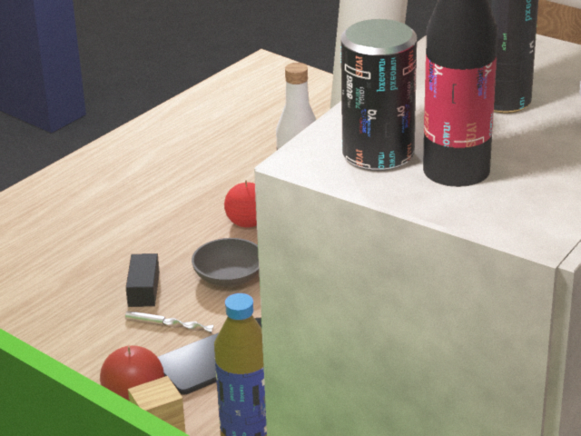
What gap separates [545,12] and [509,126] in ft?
5.757

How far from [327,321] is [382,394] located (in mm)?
86

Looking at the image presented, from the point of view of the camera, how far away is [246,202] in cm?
198.5

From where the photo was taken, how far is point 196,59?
4.076m

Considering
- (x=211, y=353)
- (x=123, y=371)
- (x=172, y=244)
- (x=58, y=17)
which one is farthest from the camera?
(x=58, y=17)

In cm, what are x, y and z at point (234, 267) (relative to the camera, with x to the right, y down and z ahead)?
(-7.4, 6.6, 193.5)

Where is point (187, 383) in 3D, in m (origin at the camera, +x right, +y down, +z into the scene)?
(-0.122, 0.196, 1.729)

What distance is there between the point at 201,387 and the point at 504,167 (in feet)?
1.877

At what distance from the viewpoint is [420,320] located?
128.6 cm

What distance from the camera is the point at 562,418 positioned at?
1.259 meters

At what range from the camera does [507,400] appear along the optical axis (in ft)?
4.173

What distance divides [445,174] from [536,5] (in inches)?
7.48

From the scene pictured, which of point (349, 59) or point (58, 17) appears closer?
point (349, 59)

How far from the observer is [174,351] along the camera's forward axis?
5.842 ft

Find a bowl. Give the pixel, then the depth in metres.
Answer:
(226, 262), 1.946 metres

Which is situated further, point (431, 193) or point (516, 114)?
point (516, 114)

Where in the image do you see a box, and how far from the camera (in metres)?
[142,280], 1.869 metres

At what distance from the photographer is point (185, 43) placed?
13.665 feet

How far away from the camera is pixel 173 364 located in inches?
69.29
